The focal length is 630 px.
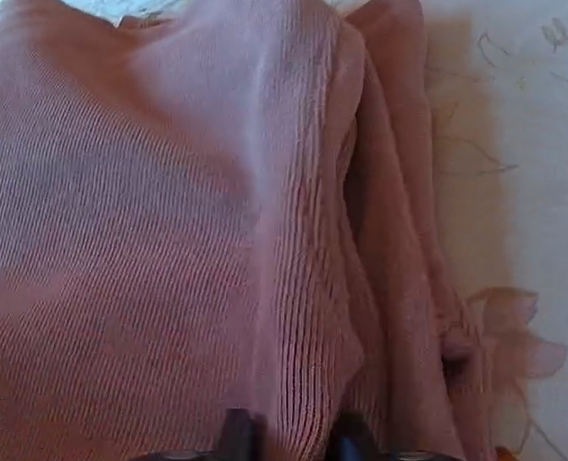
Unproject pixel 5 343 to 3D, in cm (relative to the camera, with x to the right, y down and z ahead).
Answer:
(-8.2, 3.2, 17.1)

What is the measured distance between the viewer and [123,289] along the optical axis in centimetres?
17.9

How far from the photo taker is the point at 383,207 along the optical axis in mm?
185

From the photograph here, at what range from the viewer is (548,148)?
0.233 m

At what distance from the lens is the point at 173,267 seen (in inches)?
7.14

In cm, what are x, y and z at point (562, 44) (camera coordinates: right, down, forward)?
(13.2, -9.1, 27.3)

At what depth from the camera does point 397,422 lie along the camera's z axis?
0.148 meters

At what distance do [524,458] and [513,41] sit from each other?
20.2 cm

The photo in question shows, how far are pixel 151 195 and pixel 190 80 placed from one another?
0.065 meters

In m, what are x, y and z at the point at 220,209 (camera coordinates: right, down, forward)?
(-0.019, -0.006, 0.191)

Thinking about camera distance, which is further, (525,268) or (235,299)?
(525,268)

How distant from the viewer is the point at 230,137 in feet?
0.700

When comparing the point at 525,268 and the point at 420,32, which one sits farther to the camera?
the point at 420,32

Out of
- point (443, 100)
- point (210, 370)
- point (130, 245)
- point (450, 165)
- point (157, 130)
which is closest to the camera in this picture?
point (210, 370)

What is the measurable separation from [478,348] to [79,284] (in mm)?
121

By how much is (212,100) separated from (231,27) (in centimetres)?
3.6

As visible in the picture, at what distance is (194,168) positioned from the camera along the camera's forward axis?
0.661ft

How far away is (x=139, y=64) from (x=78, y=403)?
6.09 inches

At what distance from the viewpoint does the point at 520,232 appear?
0.211 meters

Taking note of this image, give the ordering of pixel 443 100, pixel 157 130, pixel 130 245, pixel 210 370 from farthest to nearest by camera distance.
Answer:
pixel 443 100 > pixel 157 130 > pixel 130 245 > pixel 210 370

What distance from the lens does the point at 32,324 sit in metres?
0.175

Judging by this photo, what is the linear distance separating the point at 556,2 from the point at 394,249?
20.8cm
